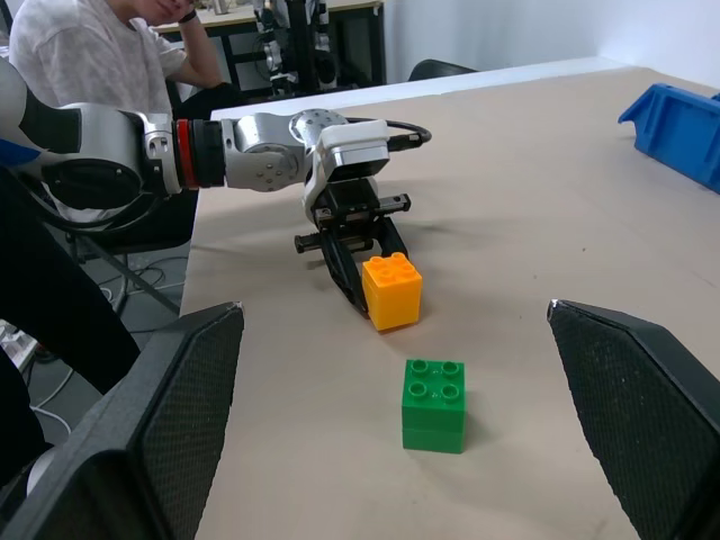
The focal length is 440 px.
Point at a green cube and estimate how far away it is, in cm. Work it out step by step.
Pixel: (433, 404)
Endpoints: (434, 360), (434, 451)
Span in pixels = 451 - 360 = 91 px
Physical span ~ 4.6 cm
Distance from the camera = focal length * physical span / span in pixels = 440 * 4.6 / 91 = 22.2 cm
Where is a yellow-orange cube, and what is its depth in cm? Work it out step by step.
Pixel: (393, 290)
Endpoints: (386, 256), (401, 326)
Span in pixels = sqrt((401 - 386)**2 + (326 - 256)**2) = 72 px
Physical span ~ 4.9 cm
Distance from the camera = focal length * physical span / span in pixels = 440 * 4.9 / 72 = 29.9 cm
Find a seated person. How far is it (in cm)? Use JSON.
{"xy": [101, 55], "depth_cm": 86.1}
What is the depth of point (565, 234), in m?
0.38
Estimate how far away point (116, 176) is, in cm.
33.0
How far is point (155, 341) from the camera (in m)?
0.07
